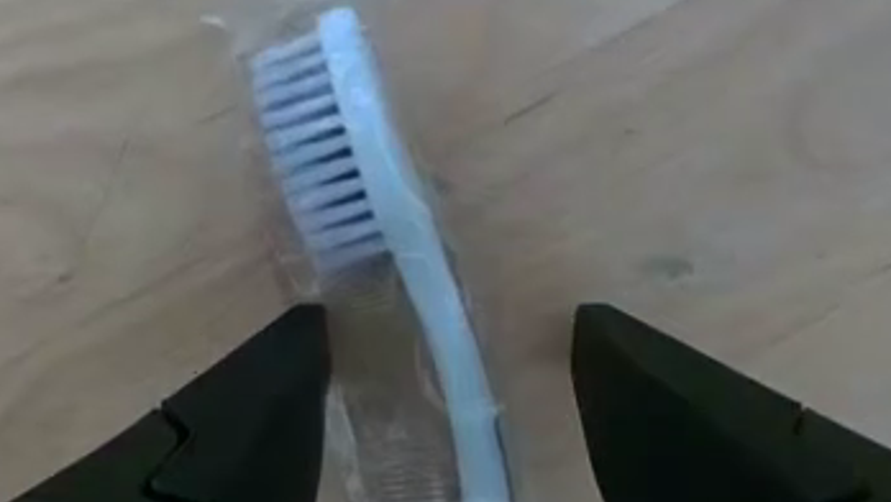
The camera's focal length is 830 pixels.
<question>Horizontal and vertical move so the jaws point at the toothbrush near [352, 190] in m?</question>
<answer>0.01 m left and 0.02 m up.</answer>
